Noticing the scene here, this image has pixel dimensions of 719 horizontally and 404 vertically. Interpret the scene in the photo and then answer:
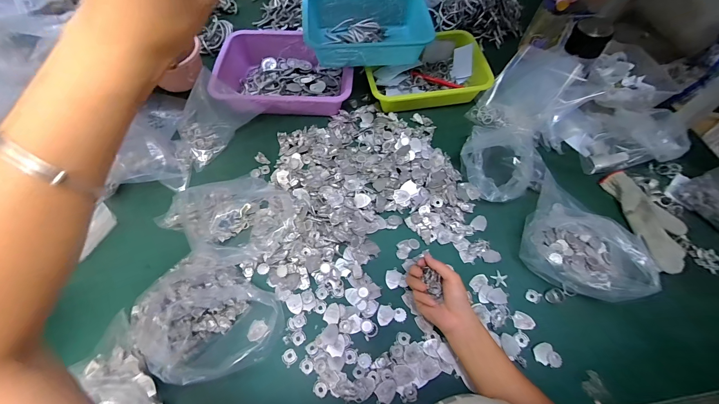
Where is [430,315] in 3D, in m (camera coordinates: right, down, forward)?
(0.105, 0.168, 0.460)

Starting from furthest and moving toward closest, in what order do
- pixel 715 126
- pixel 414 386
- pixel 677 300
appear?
pixel 715 126, pixel 677 300, pixel 414 386

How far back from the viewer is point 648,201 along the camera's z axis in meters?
0.587

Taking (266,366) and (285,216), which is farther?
(285,216)

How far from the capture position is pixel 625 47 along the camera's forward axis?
738mm

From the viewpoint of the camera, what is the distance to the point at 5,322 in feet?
0.568

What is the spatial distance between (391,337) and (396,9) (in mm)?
843

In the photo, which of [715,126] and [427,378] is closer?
[427,378]

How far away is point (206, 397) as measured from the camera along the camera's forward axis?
0.458 m

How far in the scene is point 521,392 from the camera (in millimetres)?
405

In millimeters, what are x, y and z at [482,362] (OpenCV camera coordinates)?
(167, 219, 423)

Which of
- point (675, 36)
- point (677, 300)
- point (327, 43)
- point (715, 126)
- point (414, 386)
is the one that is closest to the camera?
point (414, 386)

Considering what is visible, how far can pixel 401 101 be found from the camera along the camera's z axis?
26.98 inches

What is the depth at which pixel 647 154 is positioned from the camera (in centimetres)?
62.1

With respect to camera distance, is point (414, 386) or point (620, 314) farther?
point (620, 314)

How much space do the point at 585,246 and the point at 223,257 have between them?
64.0 centimetres

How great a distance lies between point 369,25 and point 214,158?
460 mm

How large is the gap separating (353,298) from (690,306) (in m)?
0.546

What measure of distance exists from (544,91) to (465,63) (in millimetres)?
191

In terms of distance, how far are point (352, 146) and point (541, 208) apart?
39.9cm

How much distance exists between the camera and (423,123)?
0.705 metres

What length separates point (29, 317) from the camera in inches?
7.27

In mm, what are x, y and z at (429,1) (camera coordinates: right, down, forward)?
(211, -610, 942)
